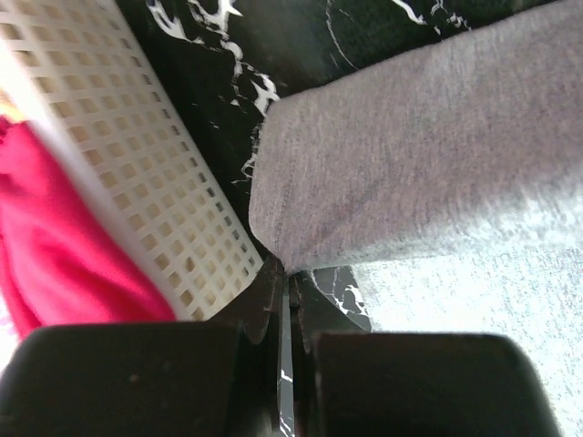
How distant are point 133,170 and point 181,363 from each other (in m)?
0.149

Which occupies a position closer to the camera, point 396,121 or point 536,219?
point 536,219

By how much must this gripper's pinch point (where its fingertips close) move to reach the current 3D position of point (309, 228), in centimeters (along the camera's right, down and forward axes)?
(0.9, -1.6, 0.7)

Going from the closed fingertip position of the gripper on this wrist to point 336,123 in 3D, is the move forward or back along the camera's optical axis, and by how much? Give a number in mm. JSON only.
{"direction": "forward", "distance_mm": 21}

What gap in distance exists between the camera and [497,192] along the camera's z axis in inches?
4.97

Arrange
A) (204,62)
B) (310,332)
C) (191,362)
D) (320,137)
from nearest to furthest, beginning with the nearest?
(191,362)
(310,332)
(320,137)
(204,62)

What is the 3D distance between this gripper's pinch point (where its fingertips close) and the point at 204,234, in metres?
0.067

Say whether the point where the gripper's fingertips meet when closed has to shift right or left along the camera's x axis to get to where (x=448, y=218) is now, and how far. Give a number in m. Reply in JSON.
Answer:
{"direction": "right", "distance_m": 0.060}

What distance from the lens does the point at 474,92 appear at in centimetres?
14.4

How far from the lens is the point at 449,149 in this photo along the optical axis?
5.60 inches

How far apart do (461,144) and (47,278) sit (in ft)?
0.542

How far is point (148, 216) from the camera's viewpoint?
0.159 metres

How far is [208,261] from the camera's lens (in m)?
0.188

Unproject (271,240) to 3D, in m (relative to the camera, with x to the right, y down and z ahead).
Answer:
(-0.010, 0.009, 0.160)

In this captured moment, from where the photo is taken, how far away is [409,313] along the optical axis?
22.7 centimetres

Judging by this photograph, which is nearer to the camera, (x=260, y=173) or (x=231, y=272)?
(x=260, y=173)

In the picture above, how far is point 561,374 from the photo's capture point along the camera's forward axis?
0.198 meters

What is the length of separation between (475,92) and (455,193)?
0.149 feet

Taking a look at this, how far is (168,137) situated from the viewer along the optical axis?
0.650ft

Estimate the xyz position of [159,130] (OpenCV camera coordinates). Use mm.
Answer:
(-73, -50, 193)

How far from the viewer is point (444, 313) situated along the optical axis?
21.7 centimetres

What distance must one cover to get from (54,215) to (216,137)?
12.1cm

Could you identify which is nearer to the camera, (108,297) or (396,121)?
(108,297)

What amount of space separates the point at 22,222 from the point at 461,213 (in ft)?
0.524

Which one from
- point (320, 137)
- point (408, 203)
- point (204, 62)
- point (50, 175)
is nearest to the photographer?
point (50, 175)

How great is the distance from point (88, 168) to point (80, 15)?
0.307ft

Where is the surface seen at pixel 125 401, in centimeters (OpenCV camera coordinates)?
(-1.4, 1.5, 2.9)
